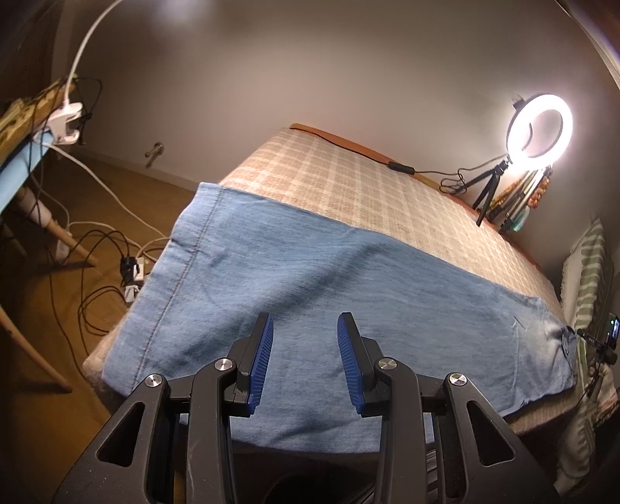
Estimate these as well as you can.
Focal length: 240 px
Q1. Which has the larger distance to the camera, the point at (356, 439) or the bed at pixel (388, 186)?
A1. bed at pixel (388, 186)

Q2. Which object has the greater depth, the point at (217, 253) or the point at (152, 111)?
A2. point at (152, 111)

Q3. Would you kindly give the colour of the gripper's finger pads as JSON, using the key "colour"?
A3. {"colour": "blue"}

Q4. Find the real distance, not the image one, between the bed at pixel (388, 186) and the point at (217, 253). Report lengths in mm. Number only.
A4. 331

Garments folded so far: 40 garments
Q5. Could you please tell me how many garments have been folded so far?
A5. 40 garments

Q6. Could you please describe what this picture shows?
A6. A two-fingered gripper is held over a piece of denim clothing spread on a checked surface, with a lit ring light on a small tripod behind it and cables on the floor to the left.

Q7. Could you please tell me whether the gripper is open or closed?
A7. It is open.

